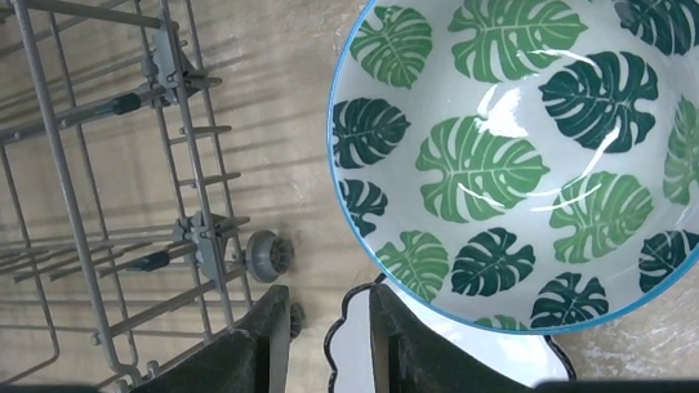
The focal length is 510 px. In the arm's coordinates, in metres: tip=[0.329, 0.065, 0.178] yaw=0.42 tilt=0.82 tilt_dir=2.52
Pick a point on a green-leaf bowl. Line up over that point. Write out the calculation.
Green-leaf bowl: at (530, 129)
Going straight down, the gripper lands at: (383, 261)
Gap right in the image ≈ 0.043 m
Gap up in the image ≈ 0.047 m
Image right, in the arm's axes = (cos(yaw), sin(yaw)) = (cos(0.42), sin(0.42)) = (0.913, 0.408)
Image up, in the arm's axes = (-sin(yaw), cos(yaw)) = (-0.408, 0.913)
Move = gap right × image right + gap up × image up = 0.043 × (0.913, 0.408) + 0.047 × (-0.408, 0.913) = (0.020, 0.060) m
New position = tip + move = (0.329, 0.065) + (0.020, 0.060) = (0.349, 0.125) m
Distance to move = √(0.020² + 0.060²) = 0.063 m
Lined up to begin with (within 0.02 m)? 0.063 ≥ 0.02, so no
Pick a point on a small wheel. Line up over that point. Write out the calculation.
Small wheel: at (262, 256)
Going straight down, the gripper lands at: (383, 261)
Gap right in the image ≈ -0.126 m
Gap up in the image ≈ -0.035 m
Image right, in the arm's axes = (cos(yaw), sin(yaw)) = (cos(0.42), sin(0.42)) = (0.913, 0.408)
Image up, in the arm's axes = (-sin(yaw), cos(yaw)) = (-0.408, 0.913)
Move = gap right × image right + gap up × image up = -0.126 × (0.913, 0.408) + (-0.035) × (-0.408, 0.913) = (-0.101, -0.083) m
New position = tip + move = (0.329, 0.065) + (-0.101, -0.083) = (0.228, -0.018) m
Distance to move = √((-0.101)² + (-0.083)²) = 0.131 m
Lined up to begin with (within 0.02 m)? 0.131 ≥ 0.02, so no
